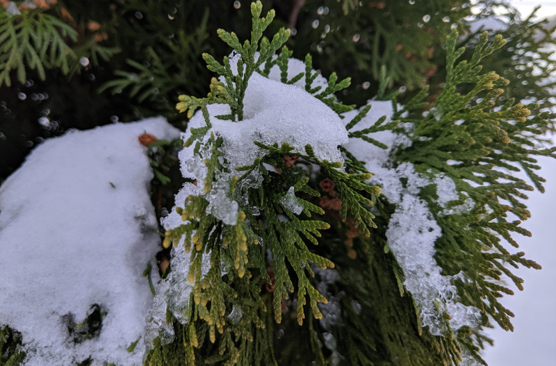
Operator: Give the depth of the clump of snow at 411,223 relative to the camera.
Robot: 0.194m
